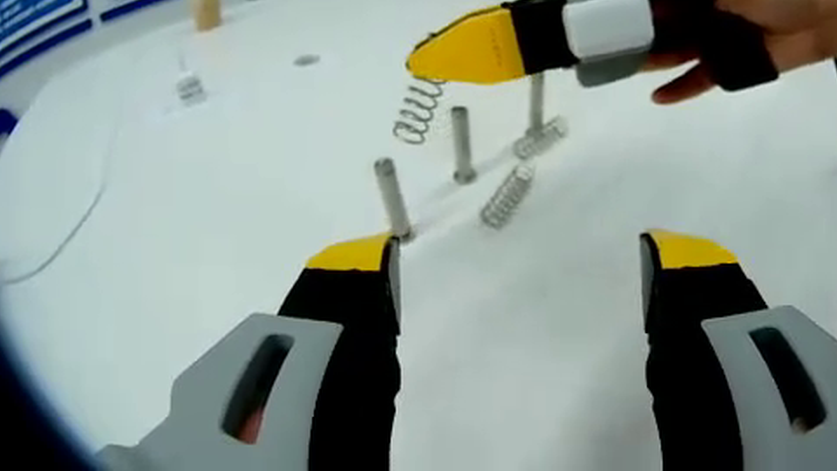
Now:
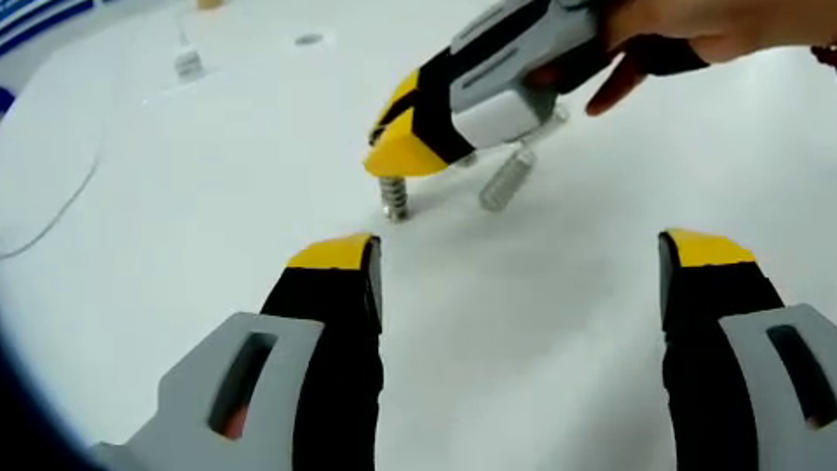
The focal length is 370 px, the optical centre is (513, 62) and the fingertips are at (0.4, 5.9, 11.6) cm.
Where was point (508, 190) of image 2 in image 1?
[509, 206]
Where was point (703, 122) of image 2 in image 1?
[706, 128]
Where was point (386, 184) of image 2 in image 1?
[389, 203]
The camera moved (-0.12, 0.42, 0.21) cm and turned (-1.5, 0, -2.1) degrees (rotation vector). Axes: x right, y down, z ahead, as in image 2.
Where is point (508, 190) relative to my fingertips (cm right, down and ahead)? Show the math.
Match in image 1: (509, 206)
Lens distortion: small
Corrected for the turn = (509, 206) rotated by (1.5, 0, 2.1) degrees = (504, 195)
Shift in y = 195 − 190 = 5 px, too small to triangulate
Estimated depth ≈ 22.3 cm
Right of the camera ≈ -0.3 cm
Down from the camera ≈ 8.0 cm
From the fingertips = (right, down, depth) − fingertips = (-0.3, 8.0, 22.3) − (0.4, 5.9, 11.6) = (-0.7, 2.1, 10.7) cm
Is that point where the fingertips would close? no
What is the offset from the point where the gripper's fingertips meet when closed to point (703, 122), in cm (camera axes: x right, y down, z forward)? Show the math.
Match in image 1: (706, 128)
Lens distortion: too large to triangulate
Estimated depth ≈ 30.6 cm
Right of the camera ≈ 17.5 cm
Down from the camera ≈ 5.5 cm
From the fingertips = (right, down, depth) − fingertips = (17.5, 5.5, 30.6) − (0.4, 5.9, 11.6) = (17.1, -0.4, 19.0) cm
Is that point where the fingertips would close? no
